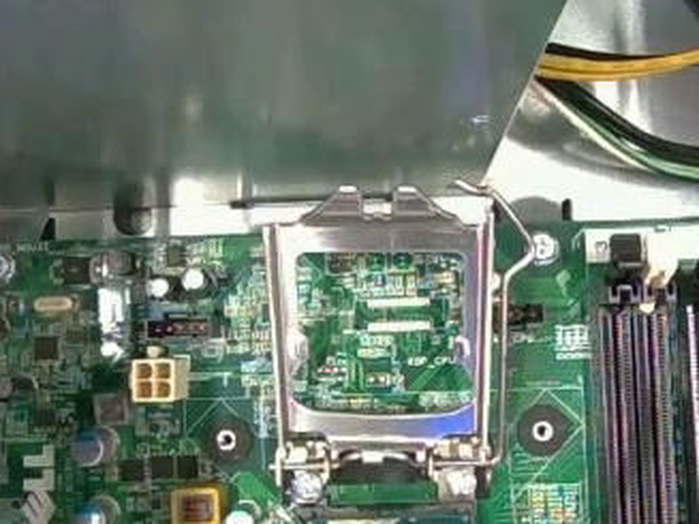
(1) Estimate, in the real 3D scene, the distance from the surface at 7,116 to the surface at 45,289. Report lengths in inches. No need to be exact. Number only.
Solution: 3
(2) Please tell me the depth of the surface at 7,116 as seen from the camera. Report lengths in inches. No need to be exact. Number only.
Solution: 5
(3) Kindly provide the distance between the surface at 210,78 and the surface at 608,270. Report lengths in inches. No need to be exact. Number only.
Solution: 4
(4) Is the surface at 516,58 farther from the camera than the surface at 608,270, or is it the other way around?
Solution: surface at 608,270
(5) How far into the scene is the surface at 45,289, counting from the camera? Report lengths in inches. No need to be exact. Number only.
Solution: 8
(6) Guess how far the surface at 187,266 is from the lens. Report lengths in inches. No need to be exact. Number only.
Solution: 8
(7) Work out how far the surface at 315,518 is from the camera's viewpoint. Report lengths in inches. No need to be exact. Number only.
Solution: 8
